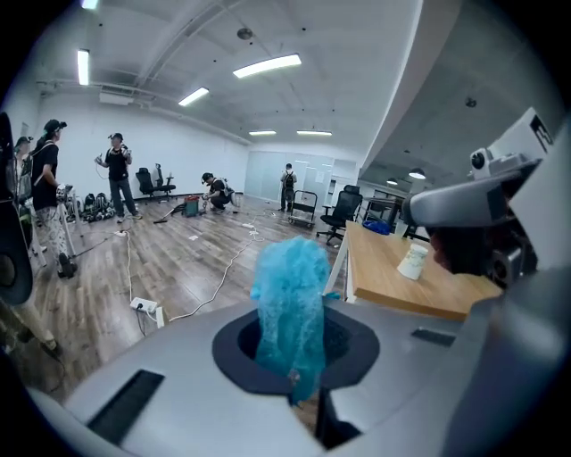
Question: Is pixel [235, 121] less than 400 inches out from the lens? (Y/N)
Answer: Y

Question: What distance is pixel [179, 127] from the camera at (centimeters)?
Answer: 327.7 centimeters

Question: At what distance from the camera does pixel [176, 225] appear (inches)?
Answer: 82.5 inches

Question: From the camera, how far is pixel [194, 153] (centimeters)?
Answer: 417.4 centimeters

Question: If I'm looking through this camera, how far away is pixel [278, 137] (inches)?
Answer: 216.3 inches

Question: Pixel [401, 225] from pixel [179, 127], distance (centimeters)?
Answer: 625.9 centimeters

